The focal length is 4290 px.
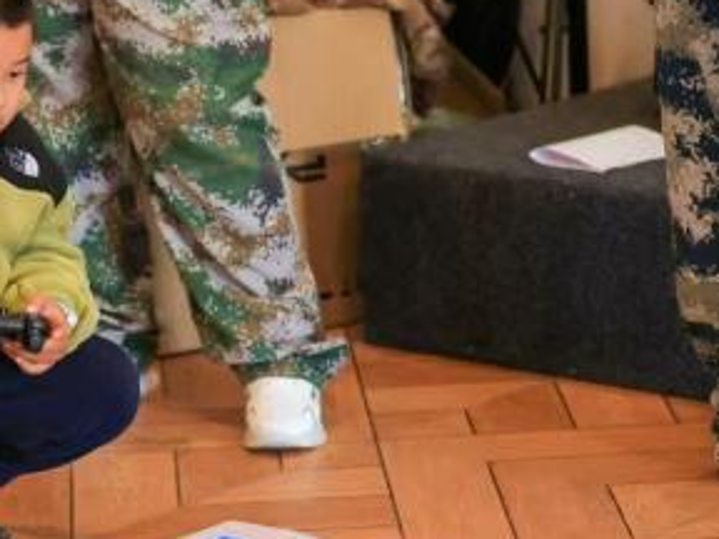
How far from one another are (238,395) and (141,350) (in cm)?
17

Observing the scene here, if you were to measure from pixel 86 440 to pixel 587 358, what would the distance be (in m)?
1.25

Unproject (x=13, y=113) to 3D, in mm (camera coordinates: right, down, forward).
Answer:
(-350, -158, 4331)

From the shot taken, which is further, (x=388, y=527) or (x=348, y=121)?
(x=348, y=121)

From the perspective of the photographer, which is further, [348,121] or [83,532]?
[348,121]

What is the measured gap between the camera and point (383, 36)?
6.15 meters

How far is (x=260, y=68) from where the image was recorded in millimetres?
5310

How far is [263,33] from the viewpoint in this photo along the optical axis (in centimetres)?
529

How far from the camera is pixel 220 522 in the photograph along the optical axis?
15.8 feet

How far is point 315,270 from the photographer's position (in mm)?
6215

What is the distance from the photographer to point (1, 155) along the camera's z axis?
448 centimetres

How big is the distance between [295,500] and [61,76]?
705 mm

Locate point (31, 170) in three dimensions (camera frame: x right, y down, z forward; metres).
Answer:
(-0.35, -0.10, 4.51)

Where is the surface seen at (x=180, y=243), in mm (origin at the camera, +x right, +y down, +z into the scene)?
(-224, -33, 5386)

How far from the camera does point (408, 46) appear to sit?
20.8ft

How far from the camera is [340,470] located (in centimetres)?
512

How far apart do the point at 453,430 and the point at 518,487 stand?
15.9 inches

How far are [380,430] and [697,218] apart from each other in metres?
0.75

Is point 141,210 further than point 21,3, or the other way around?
point 141,210

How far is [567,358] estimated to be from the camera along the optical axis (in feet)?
18.7

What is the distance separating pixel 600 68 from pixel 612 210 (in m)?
1.89
